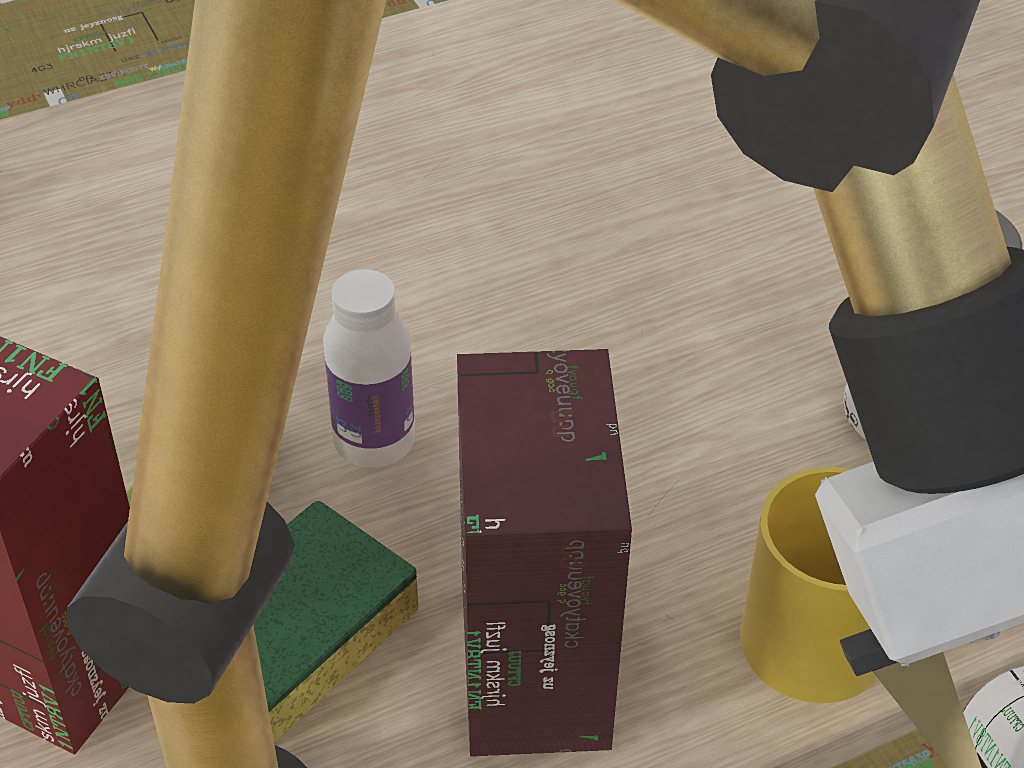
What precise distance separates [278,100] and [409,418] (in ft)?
1.62

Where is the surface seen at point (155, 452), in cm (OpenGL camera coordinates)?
(-10.6, -2.0, -51.5)

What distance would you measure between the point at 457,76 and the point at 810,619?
0.50m

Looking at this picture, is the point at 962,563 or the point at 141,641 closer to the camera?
the point at 962,563

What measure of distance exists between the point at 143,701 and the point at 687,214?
437 mm

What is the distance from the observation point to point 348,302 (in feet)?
2.70

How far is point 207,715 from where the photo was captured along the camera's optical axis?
0.62 meters

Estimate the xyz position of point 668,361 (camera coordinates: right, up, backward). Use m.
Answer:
(0.085, 0.012, -0.944)

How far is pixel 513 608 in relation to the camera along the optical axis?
69.3cm

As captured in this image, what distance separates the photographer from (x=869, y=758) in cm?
176.8

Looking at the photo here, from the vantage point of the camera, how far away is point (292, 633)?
0.78 metres

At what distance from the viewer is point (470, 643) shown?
0.71 meters

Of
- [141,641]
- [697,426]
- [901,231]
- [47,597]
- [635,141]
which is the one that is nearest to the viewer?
[901,231]

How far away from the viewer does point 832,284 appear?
3.237 feet

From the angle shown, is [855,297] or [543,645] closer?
[855,297]

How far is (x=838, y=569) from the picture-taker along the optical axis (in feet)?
2.70

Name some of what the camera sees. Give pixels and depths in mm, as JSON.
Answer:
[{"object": "bottle", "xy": [369, 372], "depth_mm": 838}]

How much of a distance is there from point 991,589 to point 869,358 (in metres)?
0.07
